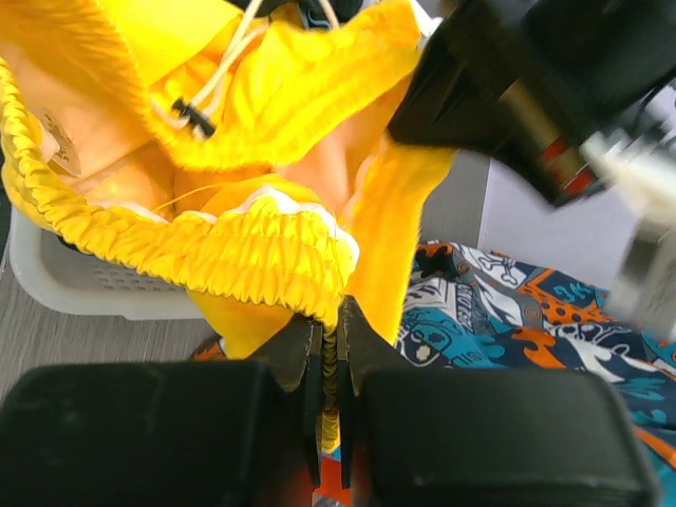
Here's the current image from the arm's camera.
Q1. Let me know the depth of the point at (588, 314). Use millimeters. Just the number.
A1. 550

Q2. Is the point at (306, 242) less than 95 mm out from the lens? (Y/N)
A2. N

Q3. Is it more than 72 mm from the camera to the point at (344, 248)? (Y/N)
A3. Y

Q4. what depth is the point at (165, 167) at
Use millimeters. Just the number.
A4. 216

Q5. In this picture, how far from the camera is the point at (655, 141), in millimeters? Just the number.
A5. 154

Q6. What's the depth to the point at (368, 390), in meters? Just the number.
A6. 0.041

